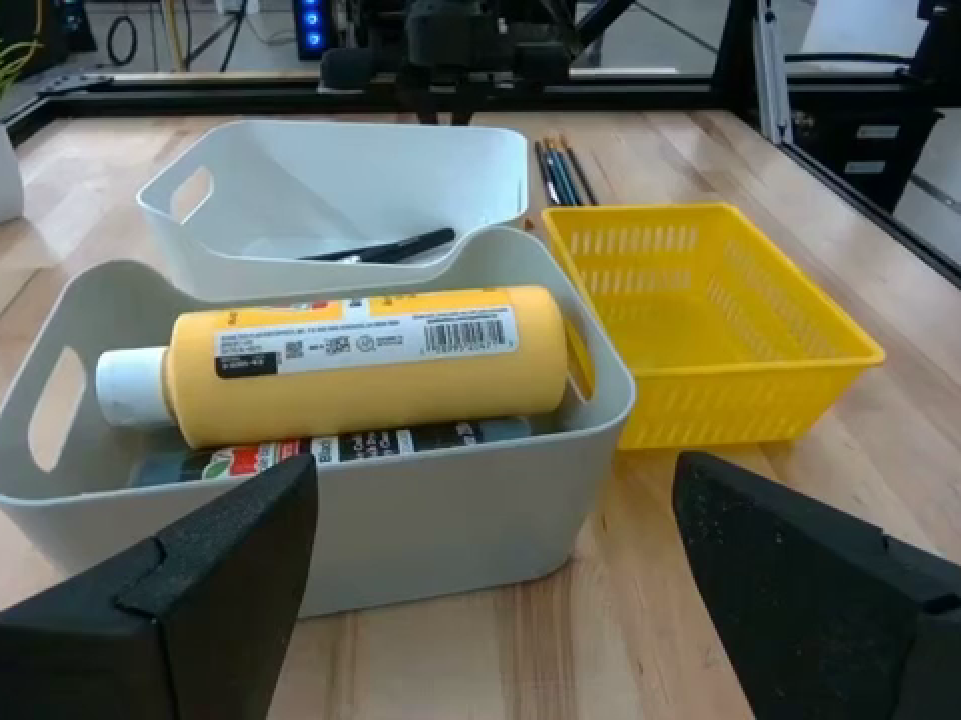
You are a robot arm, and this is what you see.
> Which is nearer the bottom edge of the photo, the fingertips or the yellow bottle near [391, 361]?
The fingertips are closer to the bottom edge than the yellow bottle near [391, 361].
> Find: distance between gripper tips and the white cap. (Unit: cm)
Estimated at 16.8 centimeters.
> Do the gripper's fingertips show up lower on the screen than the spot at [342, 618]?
No.
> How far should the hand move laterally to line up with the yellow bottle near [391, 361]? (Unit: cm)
2.7 centimeters to the left, more or less.
